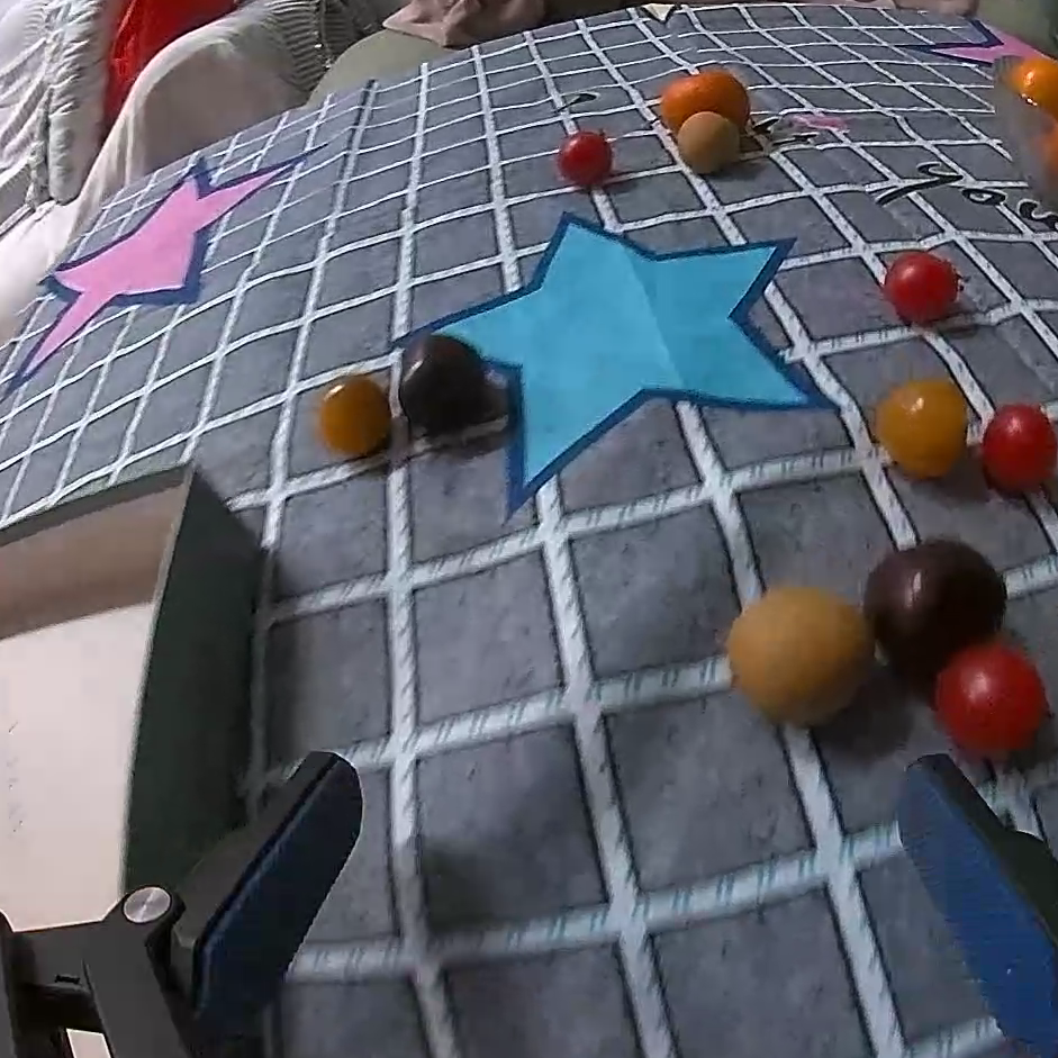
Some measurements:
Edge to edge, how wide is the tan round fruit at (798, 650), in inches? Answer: Roughly 1.0 inches.
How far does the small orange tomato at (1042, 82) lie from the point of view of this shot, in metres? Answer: About 0.197 metres from the camera.
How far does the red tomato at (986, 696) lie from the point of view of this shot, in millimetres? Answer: 110 millimetres, roughly.
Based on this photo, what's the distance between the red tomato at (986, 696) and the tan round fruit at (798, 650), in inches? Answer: Best guess: 1.4 inches.
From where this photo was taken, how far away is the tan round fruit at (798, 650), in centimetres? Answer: About 11.7 centimetres.
